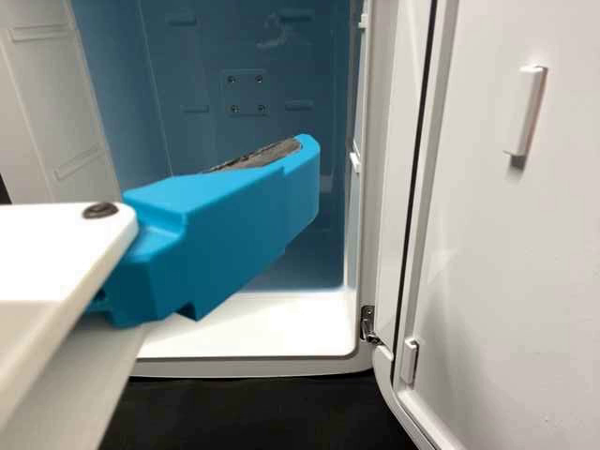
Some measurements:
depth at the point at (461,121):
20 centimeters.
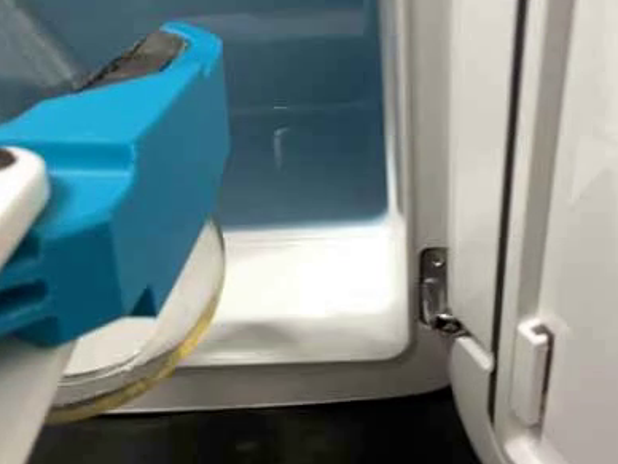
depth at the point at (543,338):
19 centimeters.
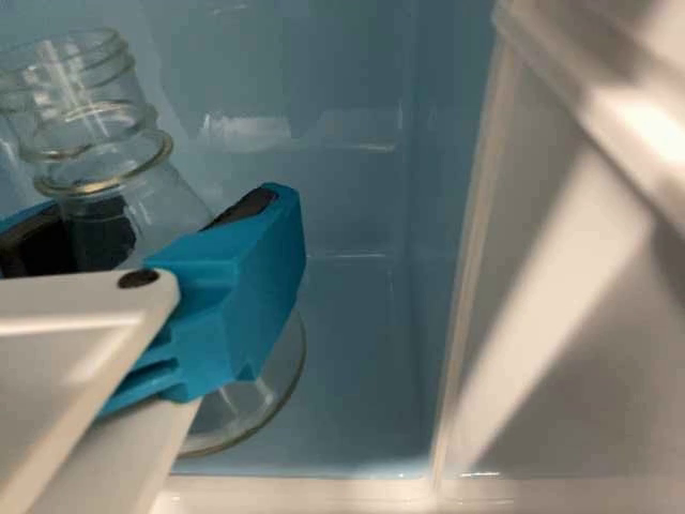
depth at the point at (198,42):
20 centimeters.
